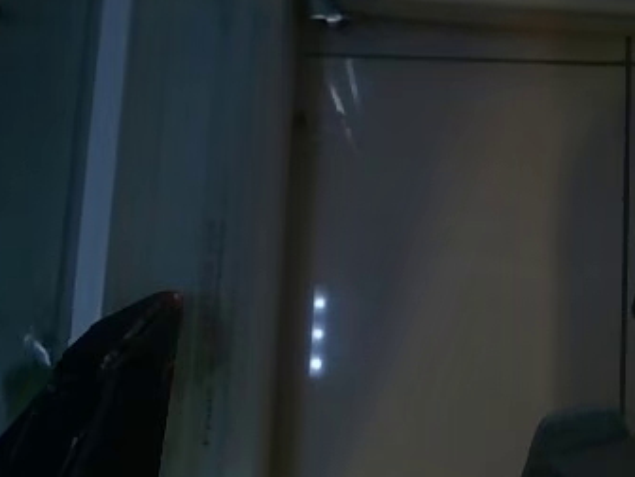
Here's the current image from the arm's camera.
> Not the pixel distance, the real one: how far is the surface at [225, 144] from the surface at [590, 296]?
The vector from the surface at [225, 144] to the surface at [590, 296] has a length of 292 mm.
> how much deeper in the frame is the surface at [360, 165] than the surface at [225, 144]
The front-to-back separation from the surface at [225, 144] back to the surface at [360, 165] is 142 mm.
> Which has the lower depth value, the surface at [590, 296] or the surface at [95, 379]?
Looking at the surface at [590, 296] and the surface at [95, 379], the camera sits closer to the surface at [95, 379].
